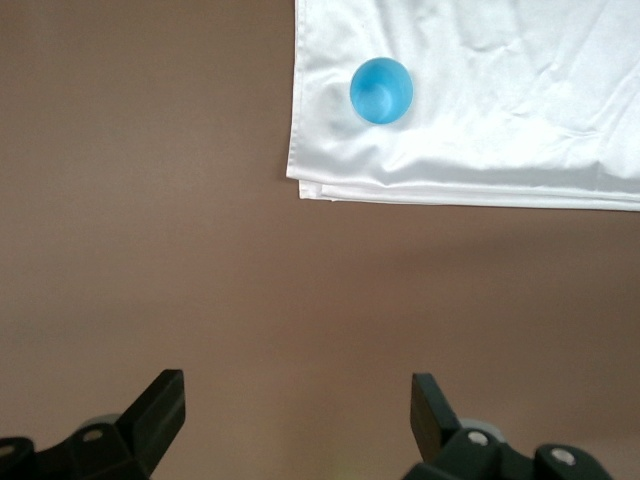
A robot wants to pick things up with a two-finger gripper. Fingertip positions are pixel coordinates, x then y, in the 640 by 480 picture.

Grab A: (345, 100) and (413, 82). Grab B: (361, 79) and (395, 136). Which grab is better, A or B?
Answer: A

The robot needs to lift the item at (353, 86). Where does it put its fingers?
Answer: [[350, 73], [407, 115]]

